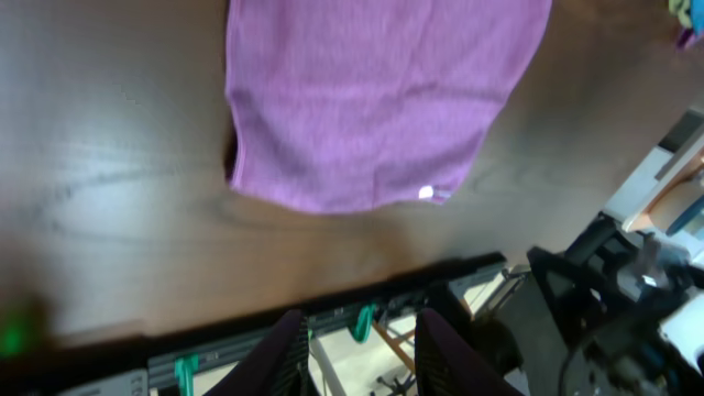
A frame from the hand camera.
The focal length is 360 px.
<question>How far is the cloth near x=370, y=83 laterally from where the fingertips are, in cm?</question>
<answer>It's 1.2 cm to the right.</answer>
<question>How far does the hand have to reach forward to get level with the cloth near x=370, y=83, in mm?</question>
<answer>Around 228 mm forward.</answer>
